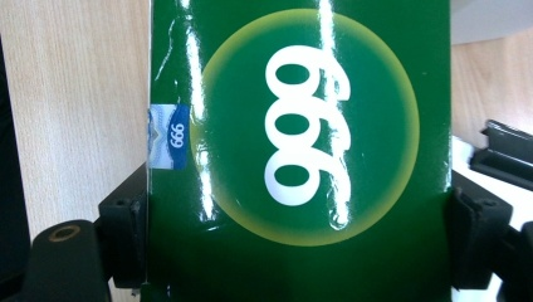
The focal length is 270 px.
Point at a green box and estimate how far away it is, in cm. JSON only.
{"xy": [298, 144], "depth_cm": 7.2}
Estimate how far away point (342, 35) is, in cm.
7.2
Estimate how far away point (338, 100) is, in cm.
7.2
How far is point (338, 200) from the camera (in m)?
0.07
